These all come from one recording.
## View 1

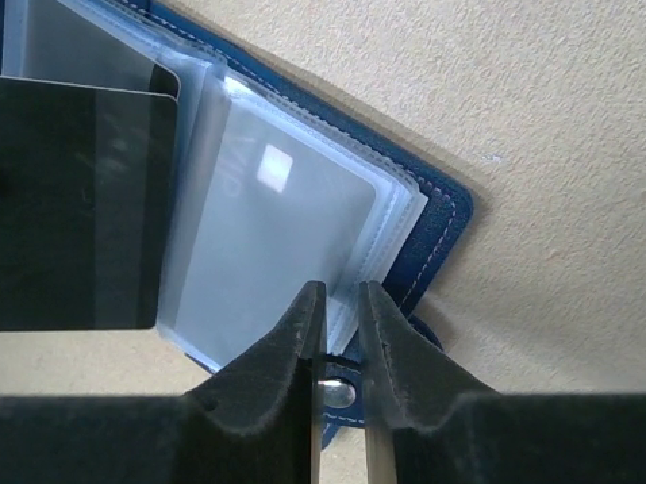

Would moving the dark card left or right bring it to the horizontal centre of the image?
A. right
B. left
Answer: A
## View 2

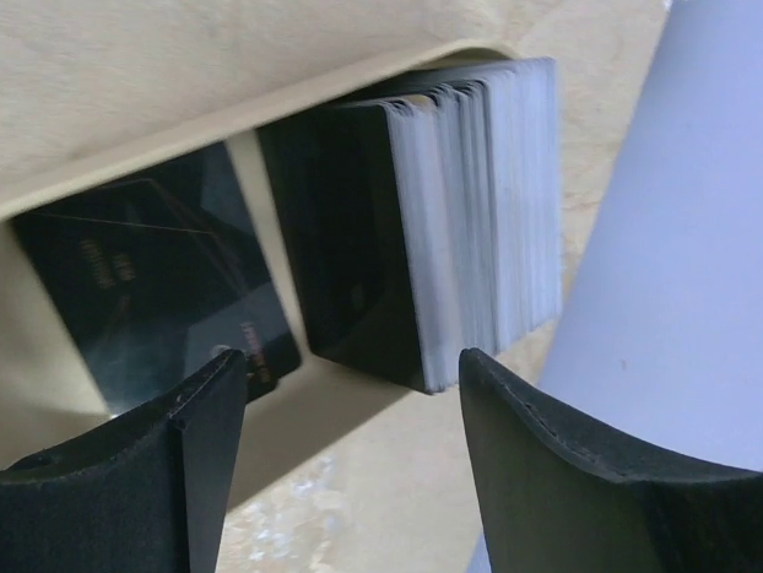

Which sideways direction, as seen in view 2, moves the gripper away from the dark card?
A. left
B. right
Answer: B
